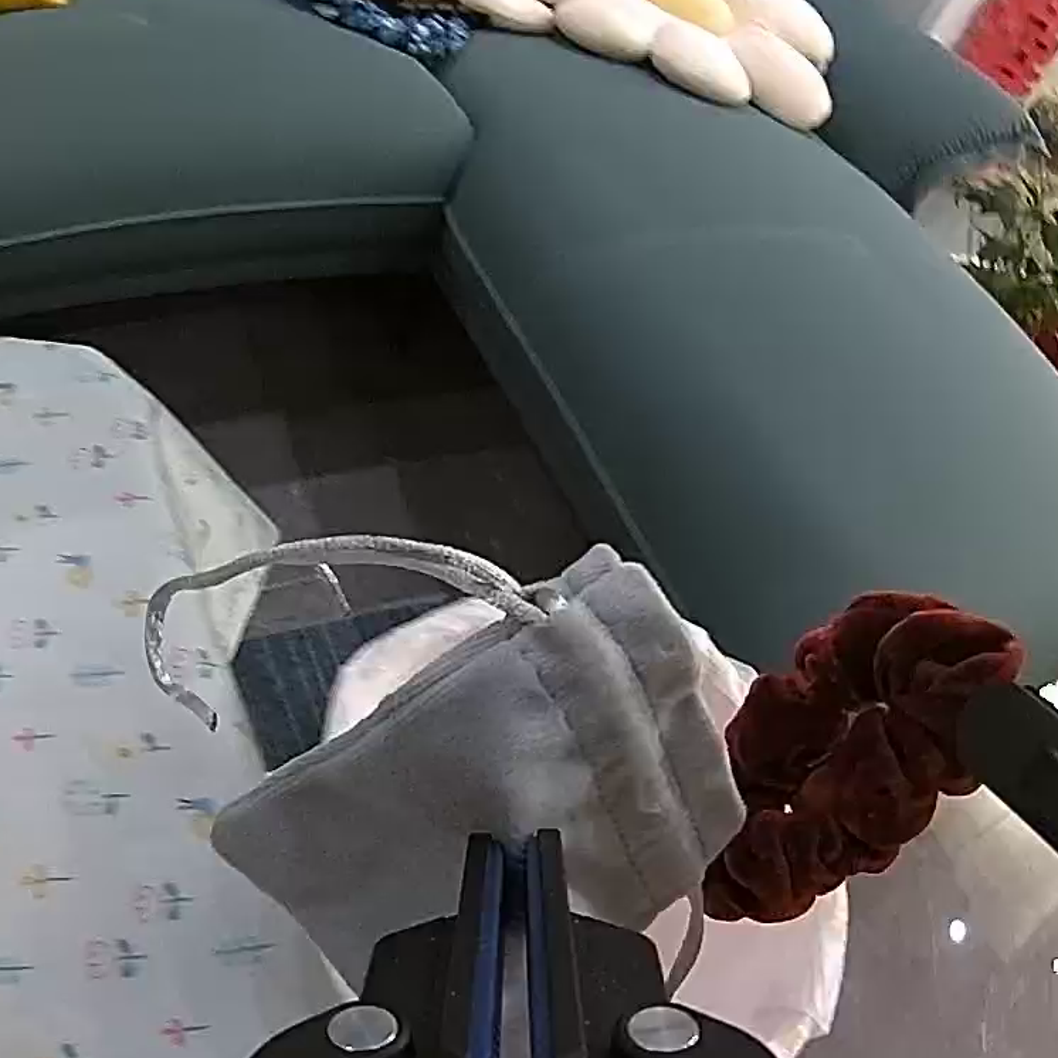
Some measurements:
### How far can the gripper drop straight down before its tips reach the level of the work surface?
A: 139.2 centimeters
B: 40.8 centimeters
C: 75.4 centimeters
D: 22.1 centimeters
D

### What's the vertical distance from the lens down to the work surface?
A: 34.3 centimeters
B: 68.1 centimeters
A

